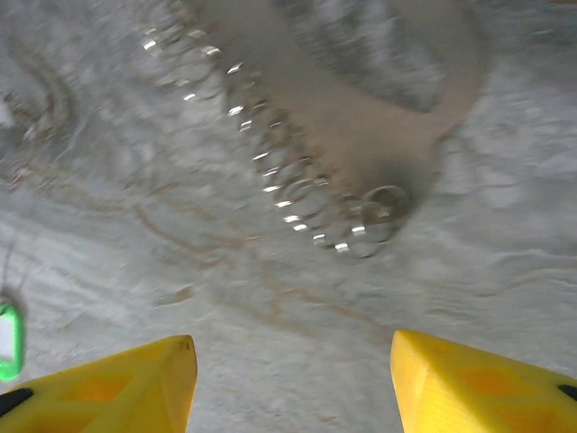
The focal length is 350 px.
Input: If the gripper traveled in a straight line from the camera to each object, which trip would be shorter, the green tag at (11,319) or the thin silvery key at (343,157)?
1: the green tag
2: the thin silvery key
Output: 2
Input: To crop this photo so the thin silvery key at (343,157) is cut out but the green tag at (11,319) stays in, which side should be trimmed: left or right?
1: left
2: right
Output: 2
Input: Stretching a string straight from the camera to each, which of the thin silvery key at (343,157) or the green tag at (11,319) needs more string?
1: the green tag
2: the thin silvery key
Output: 1
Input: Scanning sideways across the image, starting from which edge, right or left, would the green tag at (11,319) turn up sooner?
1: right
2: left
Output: 2
